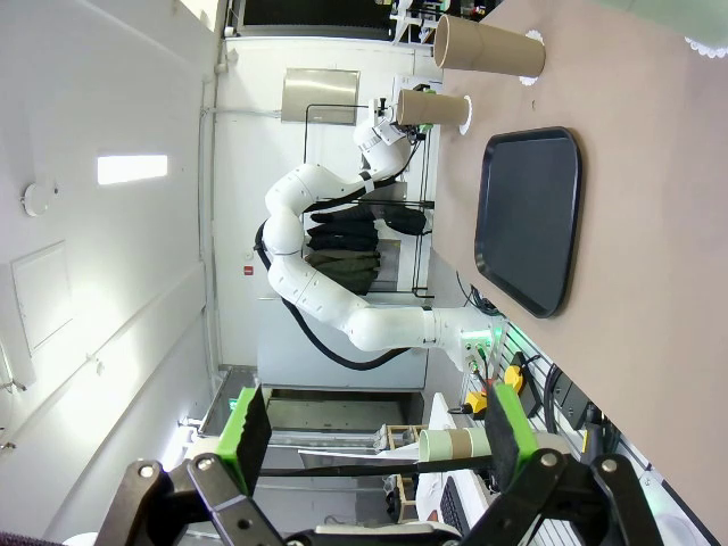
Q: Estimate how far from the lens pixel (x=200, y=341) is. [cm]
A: 418
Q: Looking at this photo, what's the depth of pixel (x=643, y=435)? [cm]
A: 33
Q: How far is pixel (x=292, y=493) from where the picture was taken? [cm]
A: 334
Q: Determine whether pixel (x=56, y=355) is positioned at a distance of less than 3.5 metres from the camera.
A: yep
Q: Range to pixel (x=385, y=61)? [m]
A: 3.94
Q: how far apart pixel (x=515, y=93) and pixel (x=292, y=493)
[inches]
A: 141
